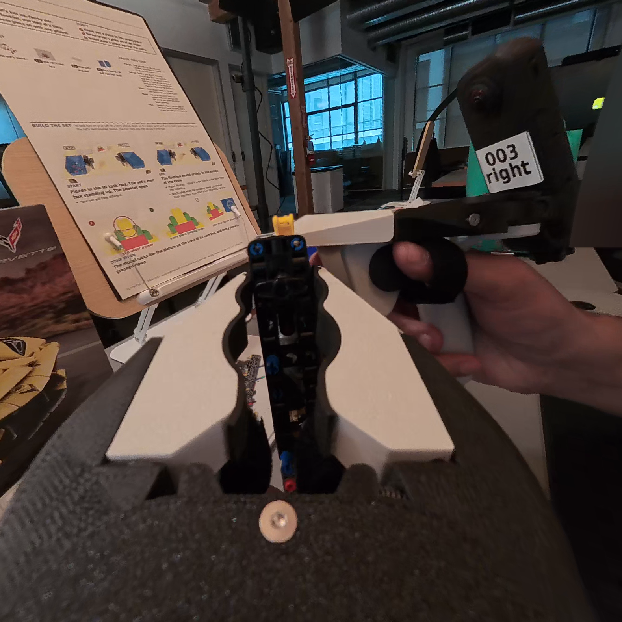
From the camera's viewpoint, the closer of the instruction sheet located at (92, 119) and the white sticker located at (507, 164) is the white sticker.
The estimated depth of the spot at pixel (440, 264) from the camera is 0.16 meters.
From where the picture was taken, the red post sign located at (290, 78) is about 4.01 meters away.
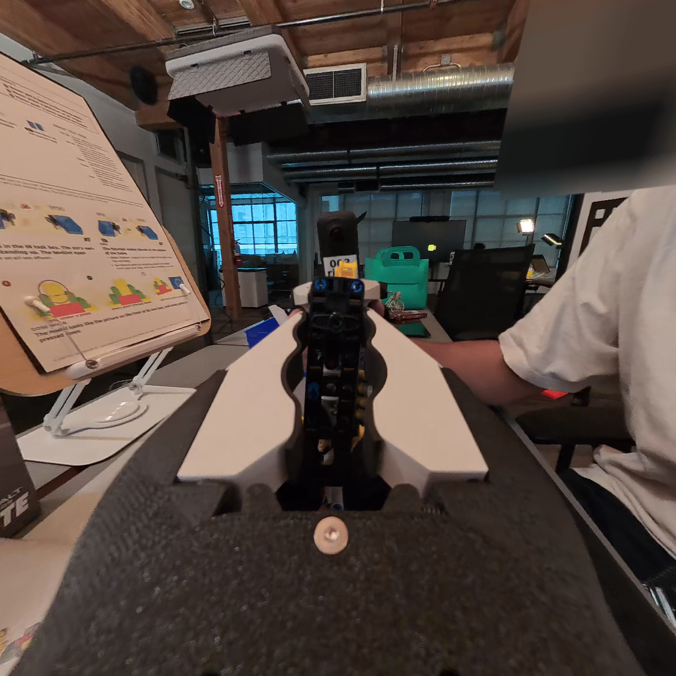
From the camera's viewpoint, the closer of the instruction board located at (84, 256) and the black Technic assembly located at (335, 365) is the black Technic assembly.
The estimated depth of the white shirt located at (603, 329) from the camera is 0.35 meters.
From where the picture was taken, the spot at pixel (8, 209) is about 0.33 meters away.
